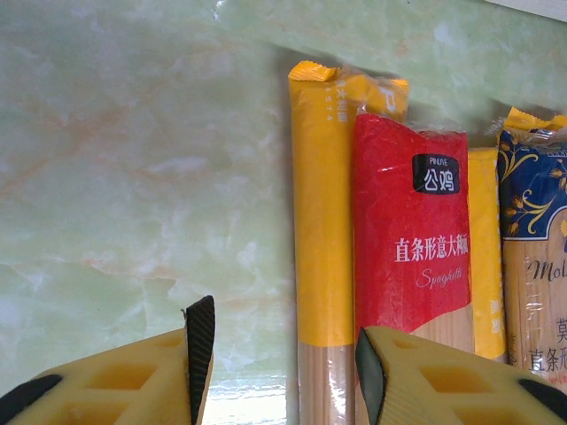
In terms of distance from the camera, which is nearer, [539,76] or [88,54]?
[88,54]

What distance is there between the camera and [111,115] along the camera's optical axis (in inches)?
6.84

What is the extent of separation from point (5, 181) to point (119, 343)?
0.304 feet

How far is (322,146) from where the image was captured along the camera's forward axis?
7.36 inches

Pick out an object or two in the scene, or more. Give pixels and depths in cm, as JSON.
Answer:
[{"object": "red pack", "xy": [412, 229], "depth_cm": 17.5}, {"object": "yellow pack", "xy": [321, 221], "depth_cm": 18.6}]

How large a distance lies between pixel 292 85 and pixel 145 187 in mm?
96

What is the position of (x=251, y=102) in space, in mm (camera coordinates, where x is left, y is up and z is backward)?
(19, 64, -201)

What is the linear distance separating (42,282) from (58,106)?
0.084 m

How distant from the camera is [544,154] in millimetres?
222

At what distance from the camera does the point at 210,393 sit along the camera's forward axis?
18.7 cm

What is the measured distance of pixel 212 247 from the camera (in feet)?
0.624

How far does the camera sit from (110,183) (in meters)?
0.173

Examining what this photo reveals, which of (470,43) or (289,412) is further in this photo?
(470,43)

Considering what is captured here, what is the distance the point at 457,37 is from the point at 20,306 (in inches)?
12.80

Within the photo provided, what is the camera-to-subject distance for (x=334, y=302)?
0.603ft

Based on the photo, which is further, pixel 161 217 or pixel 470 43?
pixel 470 43

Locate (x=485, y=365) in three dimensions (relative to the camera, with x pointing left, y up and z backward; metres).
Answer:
(-0.040, -0.030, -0.068)

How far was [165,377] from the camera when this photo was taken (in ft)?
0.207
